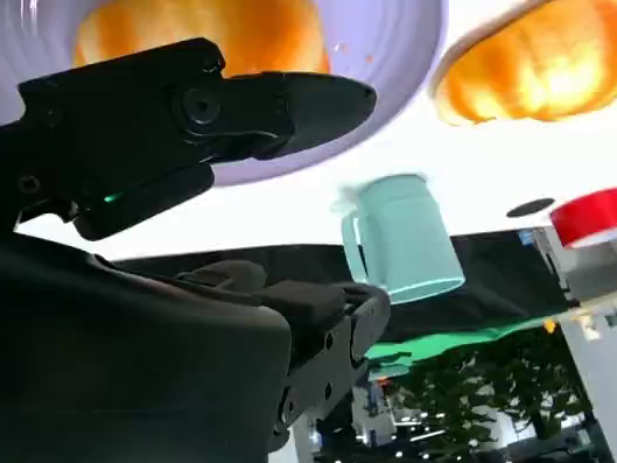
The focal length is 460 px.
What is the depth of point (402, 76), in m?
0.227
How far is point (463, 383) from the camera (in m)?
3.833
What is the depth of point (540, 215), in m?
0.594
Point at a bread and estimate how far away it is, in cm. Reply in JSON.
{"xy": [261, 22], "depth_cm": 15.7}
